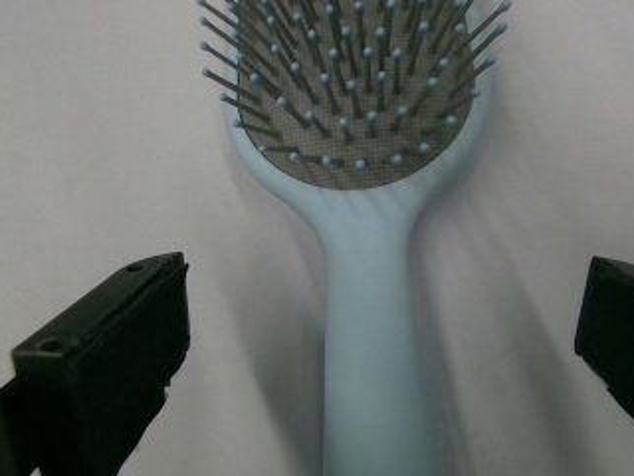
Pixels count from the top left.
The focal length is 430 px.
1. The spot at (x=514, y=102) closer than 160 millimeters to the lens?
Yes
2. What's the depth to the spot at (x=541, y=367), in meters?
0.108 meters
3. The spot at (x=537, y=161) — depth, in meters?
0.118 meters
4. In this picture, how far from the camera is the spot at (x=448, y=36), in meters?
0.101 meters
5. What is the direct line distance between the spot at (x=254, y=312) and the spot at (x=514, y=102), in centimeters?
9.6 centimeters
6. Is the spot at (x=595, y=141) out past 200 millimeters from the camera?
No
